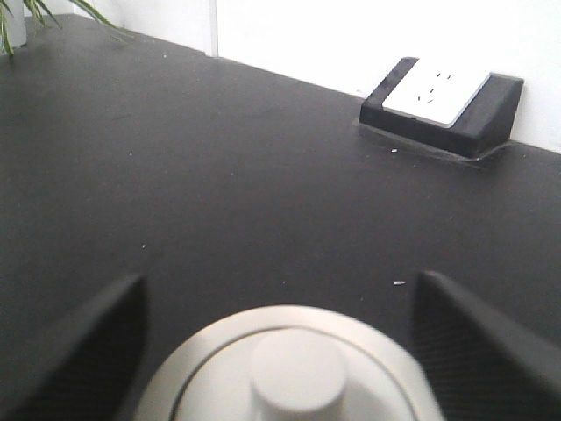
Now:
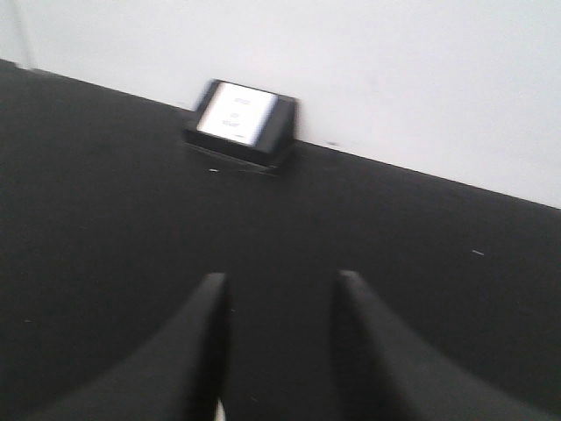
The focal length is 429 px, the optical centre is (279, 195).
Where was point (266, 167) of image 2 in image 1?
[469, 159]
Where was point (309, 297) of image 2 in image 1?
[555, 326]
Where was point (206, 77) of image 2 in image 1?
[398, 56]
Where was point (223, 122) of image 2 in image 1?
[416, 98]
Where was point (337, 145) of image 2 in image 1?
out of view
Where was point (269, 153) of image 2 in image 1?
[475, 137]
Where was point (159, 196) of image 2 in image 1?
[322, 164]
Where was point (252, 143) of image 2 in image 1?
[452, 124]
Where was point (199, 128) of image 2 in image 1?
[382, 104]
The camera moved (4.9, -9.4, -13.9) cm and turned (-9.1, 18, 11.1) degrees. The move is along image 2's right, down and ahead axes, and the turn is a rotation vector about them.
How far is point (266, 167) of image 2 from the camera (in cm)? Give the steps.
In image 1: (469, 159)
Lens distortion: small
With the camera's turn undone = (469, 159) rotated by (9.1, -18, -11.1) degrees = (311, 73)
Parallax in y = 73 - 167 = -94 px
Pixels from centre = 73 - 195 = -122 px
Depth = (focal length * move down - pixels from centre * move ahead) / parallax = (429 * (-9.4) - (-122) * (-13.9)) / (-94) = (-4032.6 - 1695.8) / (-94) = -5728.4 / (-94) = 60.9 cm
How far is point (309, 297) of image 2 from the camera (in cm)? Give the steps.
In image 1: (555, 326)
Lens distortion: small
With the camera's turn undone = (555, 326) rotated by (9.1, -18, -11.1) degrees = (398, 207)
Parallax in y = 207 - 297 = -90 px
Pixels from centre = 207 - 195 = 12 px
Depth = (focal length * move down - pixels from centre * move ahead) / parallax = (429 * (-9.4) - 12 * (-13.9)) / (-90) = (-4032.6 - (-166.8)) / (-90) = -3865.8 / (-90) = 43.0 cm
